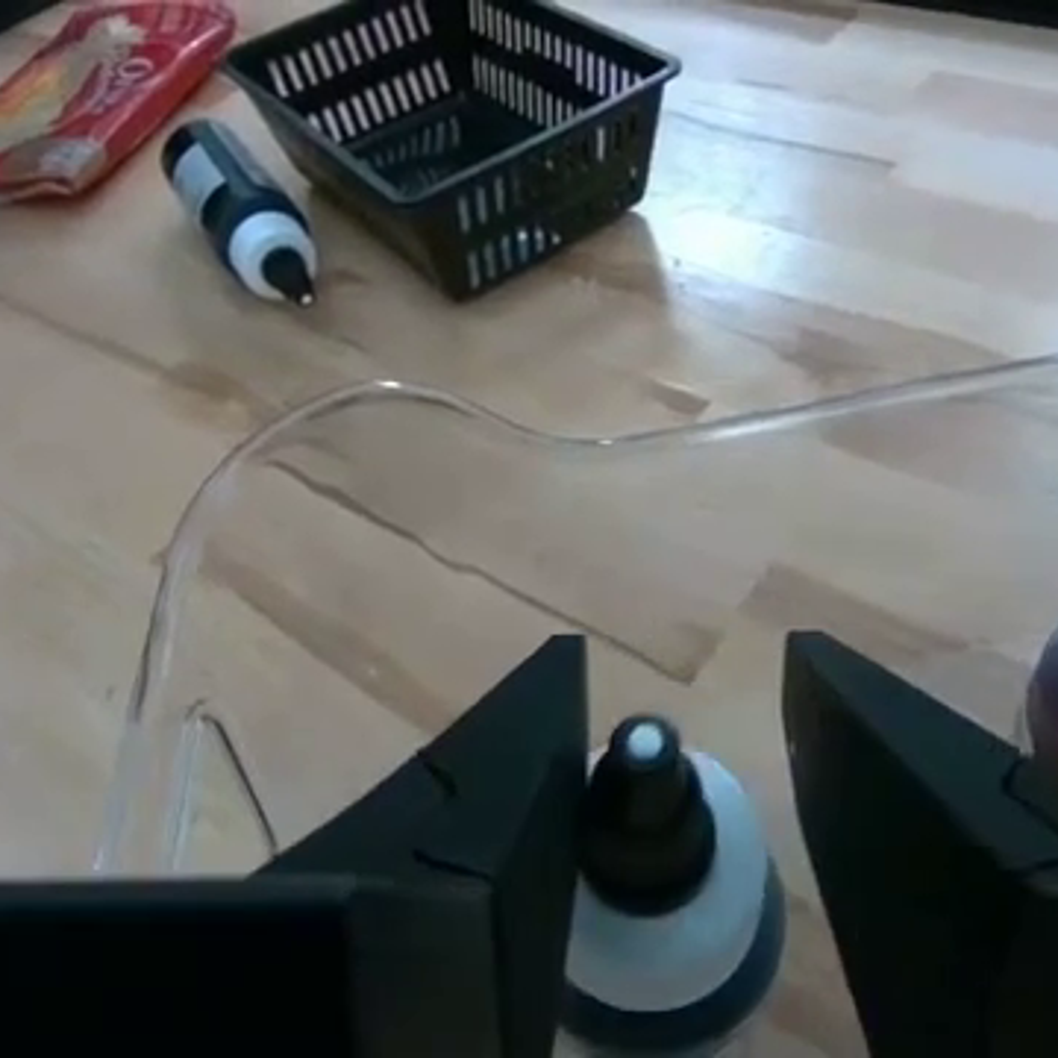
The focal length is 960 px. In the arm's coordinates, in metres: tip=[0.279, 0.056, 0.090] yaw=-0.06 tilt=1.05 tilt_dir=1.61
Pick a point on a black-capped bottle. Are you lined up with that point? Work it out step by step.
Black-capped bottle: pixel (662, 880)
Where the gripper would land if it went straight down: (759, 956)
Gap right in the picture ≈ -0.005 m
Gap up in the picture ≈ -0.023 m (measured in the arm's xy plane; from this camera angle, the point appears above the landing spot)
Picture right, in the arm's axes = (cos(yaw), sin(yaw)) = (cos(-0.06), sin(-0.06)) = (0.998, -0.060)
Picture up, in the arm's axes = (-sin(yaw), cos(yaw)) = (0.060, 0.998)
Move = gap right * picture right + gap up * picture up = -0.005 * (0.998, -0.060) + (-0.023) * (0.060, 0.998) = (-0.006, -0.023) m
New position = tip + move = (0.279, 0.056) + (-0.006, -0.023) = (0.273, 0.033) m
Length of the move = sqrt((-0.006)^2 + (-0.023)^2) = 0.024 m
Lined up (within 0.02 m)? 0.024 >= 0.02, so no
